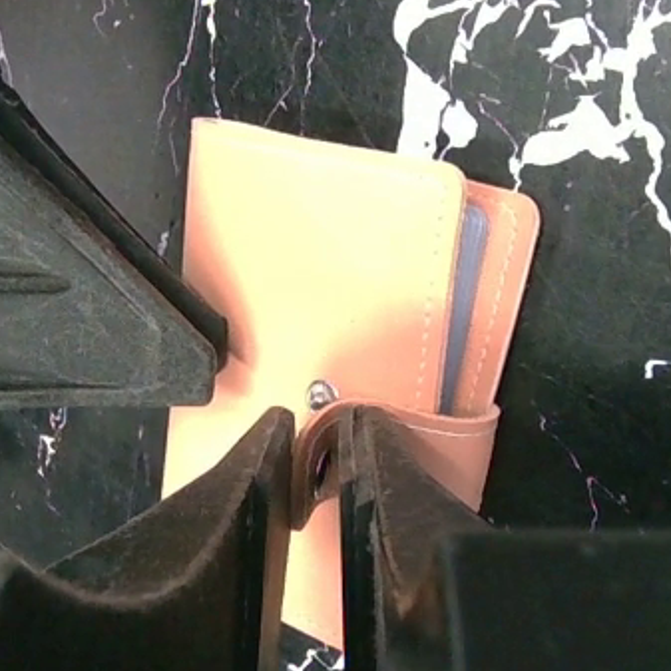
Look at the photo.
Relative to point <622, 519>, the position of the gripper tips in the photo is higher.
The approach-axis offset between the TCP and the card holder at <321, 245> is 0.030 m.
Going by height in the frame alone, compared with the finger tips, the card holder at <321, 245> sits higher.
